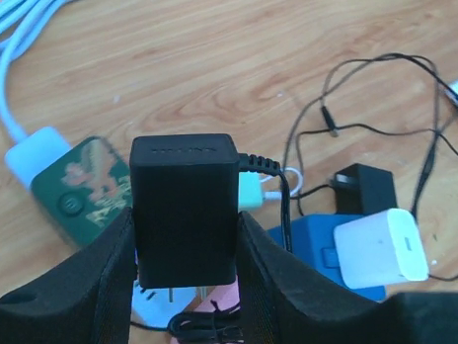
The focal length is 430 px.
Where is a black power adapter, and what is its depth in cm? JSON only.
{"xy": [185, 165], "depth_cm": 13.1}
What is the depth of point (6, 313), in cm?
4.3
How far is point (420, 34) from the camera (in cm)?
51.7
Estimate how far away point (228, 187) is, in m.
0.135
